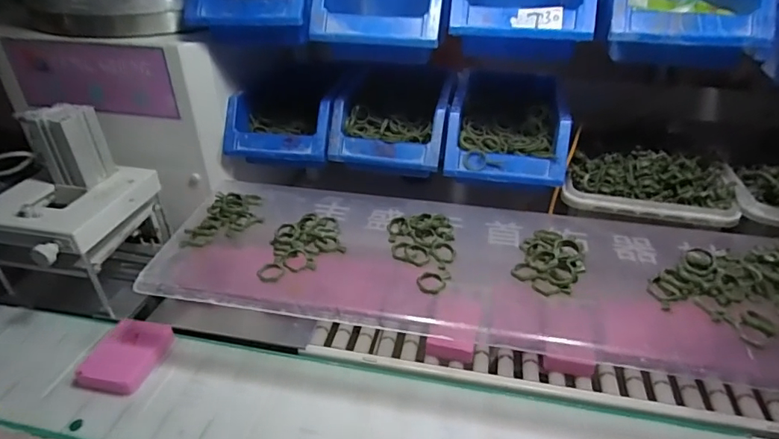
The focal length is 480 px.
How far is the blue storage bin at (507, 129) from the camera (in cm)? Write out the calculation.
Opposite edges: (447, 127), (572, 127)
Physical span ≈ 14.4 cm
Apparent span = 572 − 447 = 125 px
Depth = focal length × physical span ÷ apparent span = 480 × 14.4 ÷ 125 = 55.3 cm
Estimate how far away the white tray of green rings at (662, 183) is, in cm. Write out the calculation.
Opposite edges: (560, 188), (741, 213)
Physical span ≈ 18.7 cm
Apparent span = √((741 − 560)² + (213 − 188)²) = 183 px
Depth = focal length × physical span ÷ apparent span = 480 × 18.7 ÷ 183 = 49.0 cm
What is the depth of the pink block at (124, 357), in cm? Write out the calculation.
Opposite edges: (75, 383), (171, 327)
Physical span ≈ 10.3 cm
Apparent span = √((171 − 75)² + (383 − 327)²) = 111 px
Depth = focal length × physical span ÷ apparent span = 480 × 10.3 ÷ 111 = 44.5 cm
